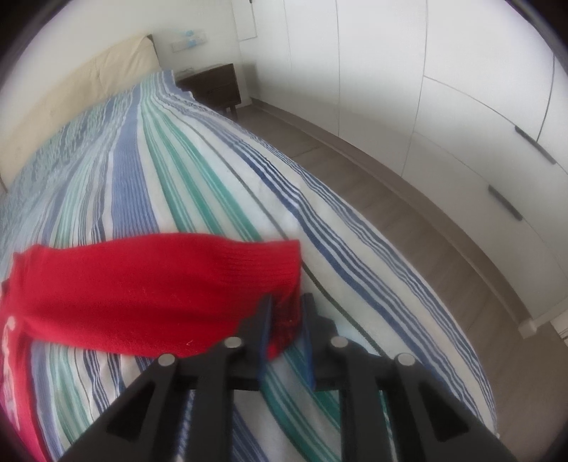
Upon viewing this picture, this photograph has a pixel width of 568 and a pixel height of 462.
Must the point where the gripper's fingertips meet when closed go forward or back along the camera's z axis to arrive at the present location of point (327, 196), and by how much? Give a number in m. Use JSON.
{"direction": "forward", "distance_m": 0.030}

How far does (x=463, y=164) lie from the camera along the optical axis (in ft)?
1.585

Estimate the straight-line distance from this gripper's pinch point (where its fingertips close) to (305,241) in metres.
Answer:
0.040

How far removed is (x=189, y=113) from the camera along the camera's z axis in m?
0.298

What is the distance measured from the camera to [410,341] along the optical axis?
3.76 inches

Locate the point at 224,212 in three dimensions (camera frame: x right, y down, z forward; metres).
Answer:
(-0.044, -0.023, 0.152)

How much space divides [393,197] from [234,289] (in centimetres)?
89.8

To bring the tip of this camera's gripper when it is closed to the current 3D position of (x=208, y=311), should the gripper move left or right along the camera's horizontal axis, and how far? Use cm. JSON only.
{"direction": "left", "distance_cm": 4.3}

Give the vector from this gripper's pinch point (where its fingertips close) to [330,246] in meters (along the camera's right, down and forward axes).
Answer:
(0.026, -0.036, 0.003)

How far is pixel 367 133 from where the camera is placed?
802 millimetres

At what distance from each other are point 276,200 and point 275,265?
0.054 meters

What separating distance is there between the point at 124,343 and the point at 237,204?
0.411 ft

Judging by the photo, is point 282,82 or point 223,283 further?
point 282,82

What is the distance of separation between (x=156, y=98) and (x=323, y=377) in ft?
3.101

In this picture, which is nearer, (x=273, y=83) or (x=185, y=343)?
(x=185, y=343)

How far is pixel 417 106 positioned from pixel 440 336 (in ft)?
2.451

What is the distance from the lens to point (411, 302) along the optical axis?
109 millimetres

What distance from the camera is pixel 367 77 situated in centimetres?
61.3

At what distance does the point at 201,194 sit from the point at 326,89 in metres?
0.998

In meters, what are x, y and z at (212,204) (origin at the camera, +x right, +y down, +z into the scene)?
(-0.055, -0.031, 0.157)

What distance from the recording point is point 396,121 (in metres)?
0.639

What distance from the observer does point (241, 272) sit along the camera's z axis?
0.121 meters

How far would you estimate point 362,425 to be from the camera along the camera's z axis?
0.040m

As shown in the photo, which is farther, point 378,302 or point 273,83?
point 273,83

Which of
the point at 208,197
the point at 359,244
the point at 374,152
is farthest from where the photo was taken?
the point at 374,152

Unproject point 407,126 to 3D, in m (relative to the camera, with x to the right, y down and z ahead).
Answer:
(0.429, -0.420, 0.607)

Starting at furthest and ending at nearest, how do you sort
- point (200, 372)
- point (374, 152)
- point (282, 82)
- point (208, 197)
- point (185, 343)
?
point (282, 82) → point (374, 152) → point (208, 197) → point (185, 343) → point (200, 372)
